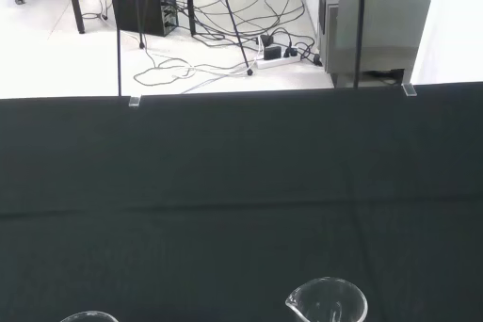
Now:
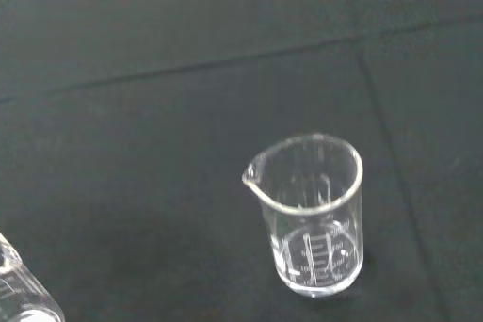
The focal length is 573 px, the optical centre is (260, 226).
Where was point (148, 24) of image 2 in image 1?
[192, 167]
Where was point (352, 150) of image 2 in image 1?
[361, 292]
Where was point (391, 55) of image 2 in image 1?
[377, 218]
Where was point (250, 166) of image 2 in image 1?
[291, 295]
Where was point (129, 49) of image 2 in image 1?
[178, 184]
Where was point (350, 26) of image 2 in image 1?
[347, 192]
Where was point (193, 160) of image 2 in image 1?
[230, 279]
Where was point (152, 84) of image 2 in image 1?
[196, 215]
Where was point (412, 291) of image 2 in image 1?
out of view
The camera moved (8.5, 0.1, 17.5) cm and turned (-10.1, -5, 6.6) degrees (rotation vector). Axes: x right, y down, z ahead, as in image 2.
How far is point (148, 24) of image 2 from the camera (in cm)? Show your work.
Match in image 1: (192, 167)
Lens distortion: small
Without the rotation = (192, 167) rotated by (10.1, 5, -6.6) degrees = (229, 69)
Shift in x = 229 - 148 = 81 px
Pixels from centre = 229 - 260 = -31 px
Depth = (focal length · move right - pixels from centre · move ahead) / shift = (573 · 8.5 - (-31) · 17.5) / 81 = (4870.5 - (-542.5)) / 81 = 5413 / 81 = 66.8 cm
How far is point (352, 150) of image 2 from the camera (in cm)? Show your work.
Match in image 1: (361, 292)
Lens distortion: small
Without the rotation = (361, 292) rotated by (10.1, 5, -6.6) degrees = (414, 176)
Shift in x = 414 - 352 = 62 px
Pixels from centre = 414 - 260 = 154 px
Depth = (focal length · move right - pixels from centre · move ahead) / shift = (573 · 8.5 - 154 · 17.5) / 62 = (4870.5 - 2695) / 62 = 2175.5 / 62 = 35.1 cm
